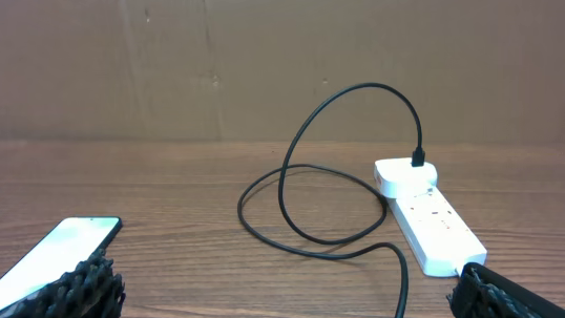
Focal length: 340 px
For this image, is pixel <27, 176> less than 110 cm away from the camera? yes
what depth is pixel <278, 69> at 57.3 cm
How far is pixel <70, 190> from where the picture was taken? 50.4 cm
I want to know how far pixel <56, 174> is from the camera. 55.0 cm
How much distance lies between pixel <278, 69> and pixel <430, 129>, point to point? 28.5 cm
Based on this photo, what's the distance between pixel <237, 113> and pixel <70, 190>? 28.4 cm
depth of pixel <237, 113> 61.6 cm
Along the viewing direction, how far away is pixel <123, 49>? 58.4 cm
